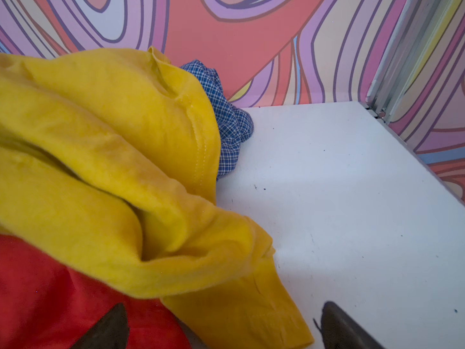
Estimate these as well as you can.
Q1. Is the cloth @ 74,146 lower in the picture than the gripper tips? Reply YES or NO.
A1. NO.

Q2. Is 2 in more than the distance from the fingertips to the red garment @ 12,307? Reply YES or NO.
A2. NO

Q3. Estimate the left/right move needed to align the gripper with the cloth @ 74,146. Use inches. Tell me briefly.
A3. Looks like 2.3 in left.

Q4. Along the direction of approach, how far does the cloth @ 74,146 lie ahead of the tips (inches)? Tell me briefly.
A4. Around 1.0 in forward.

